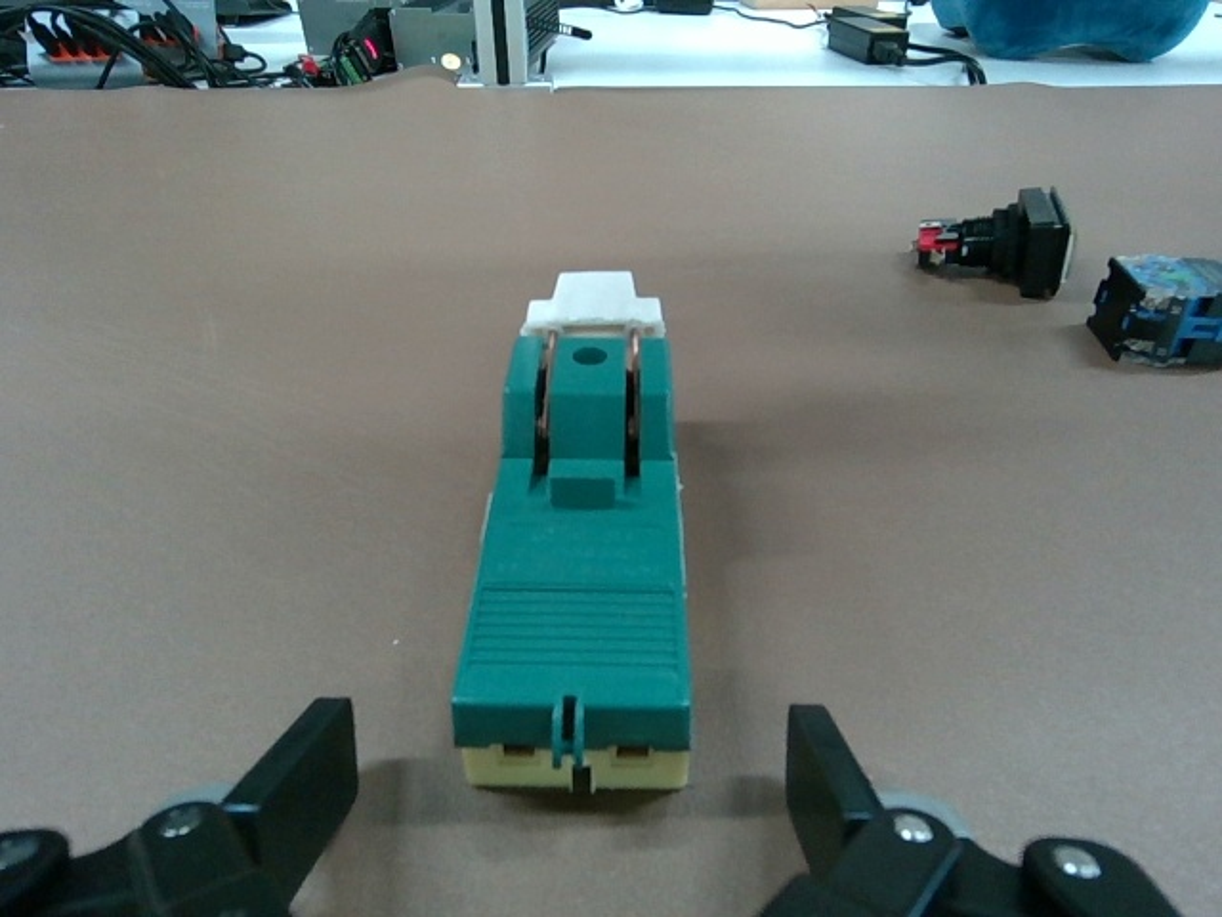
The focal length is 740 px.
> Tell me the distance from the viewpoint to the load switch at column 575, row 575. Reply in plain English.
Looking through the camera, the load switch at column 575, row 575 is about 15.3 centimetres away.
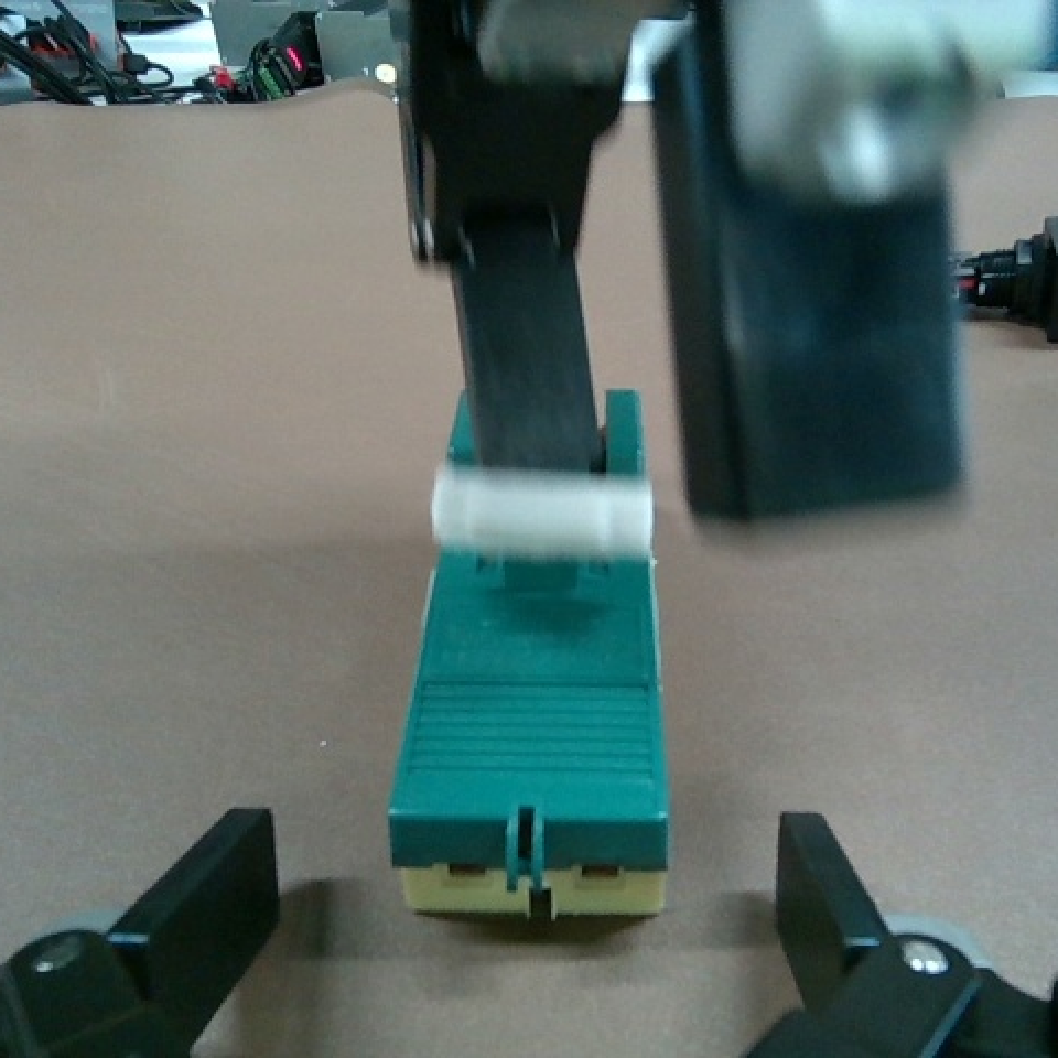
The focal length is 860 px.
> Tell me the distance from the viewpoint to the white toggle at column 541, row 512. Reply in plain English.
Looking through the camera, the white toggle at column 541, row 512 is about 15.2 centimetres away.
